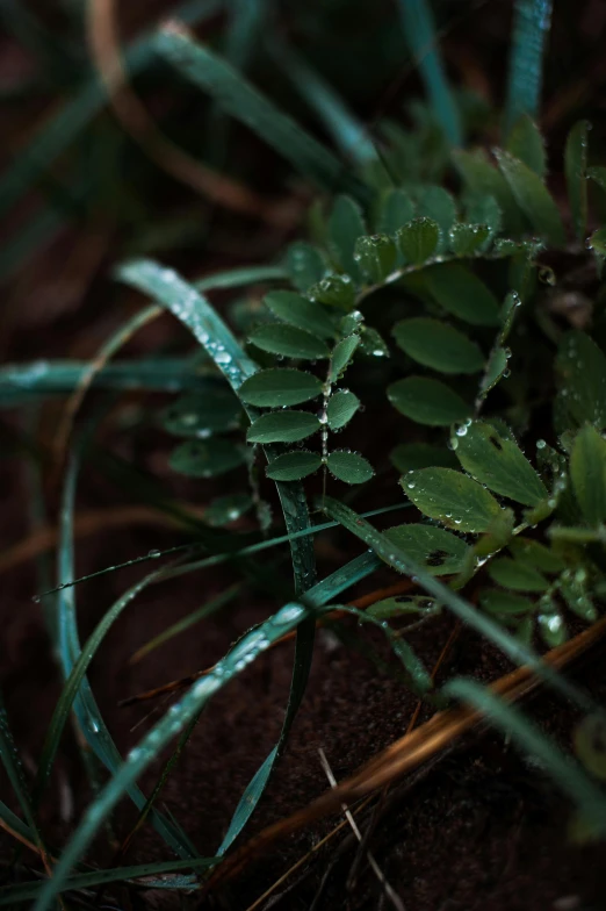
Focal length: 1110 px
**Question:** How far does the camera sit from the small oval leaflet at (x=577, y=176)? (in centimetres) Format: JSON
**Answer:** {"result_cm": 17}

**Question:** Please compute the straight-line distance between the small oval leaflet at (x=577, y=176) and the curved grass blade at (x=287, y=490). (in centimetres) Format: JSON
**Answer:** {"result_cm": 7}

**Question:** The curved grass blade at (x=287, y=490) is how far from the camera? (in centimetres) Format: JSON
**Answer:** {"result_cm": 17}

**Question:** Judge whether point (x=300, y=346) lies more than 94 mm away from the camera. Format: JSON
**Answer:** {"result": true}

